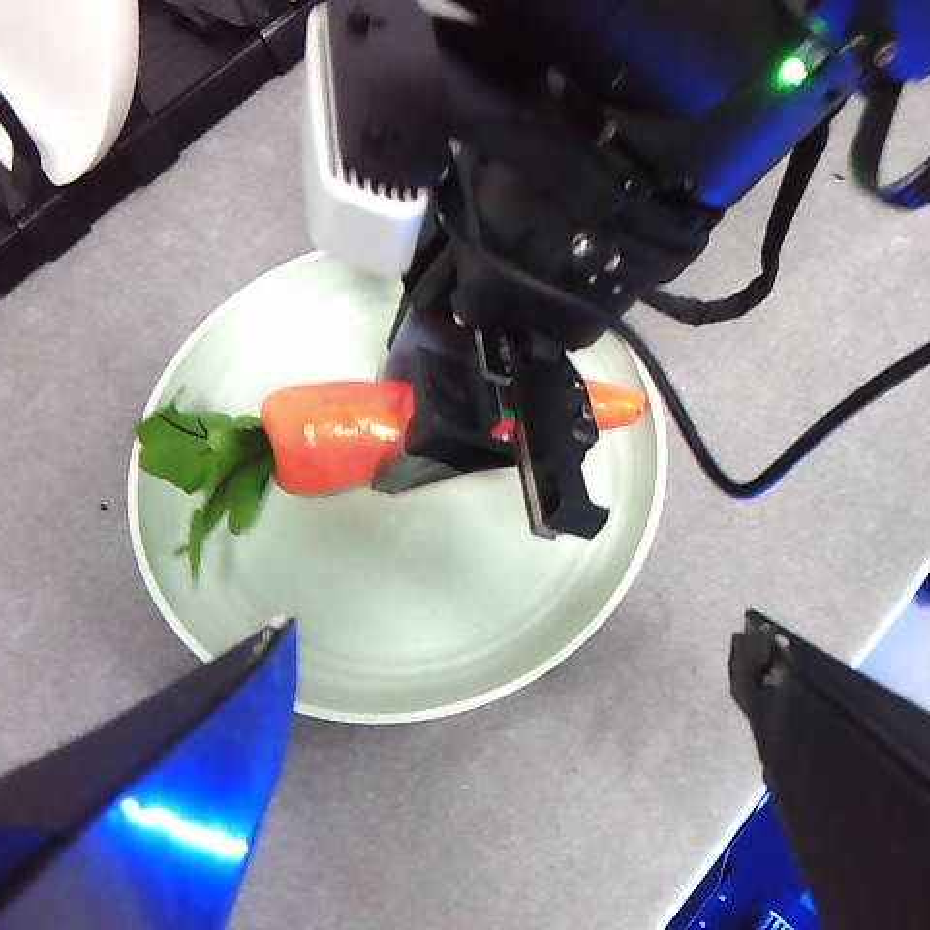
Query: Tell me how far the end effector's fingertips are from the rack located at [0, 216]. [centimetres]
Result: 38.0 centimetres.
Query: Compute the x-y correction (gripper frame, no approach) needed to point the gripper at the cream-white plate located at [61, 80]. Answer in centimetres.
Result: 19.6 centimetres to the left; 9.4 centimetres up.
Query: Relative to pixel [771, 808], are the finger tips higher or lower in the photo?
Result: Higher.
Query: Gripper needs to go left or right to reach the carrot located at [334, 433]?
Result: Left.
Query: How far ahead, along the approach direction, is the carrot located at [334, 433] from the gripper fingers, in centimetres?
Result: 16.6 centimetres.
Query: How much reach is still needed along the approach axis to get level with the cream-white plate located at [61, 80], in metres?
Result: 0.299 metres.
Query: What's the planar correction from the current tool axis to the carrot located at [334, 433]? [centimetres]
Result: 6.2 centimetres to the left; 2.1 centimetres down.
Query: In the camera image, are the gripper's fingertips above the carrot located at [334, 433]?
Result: No.
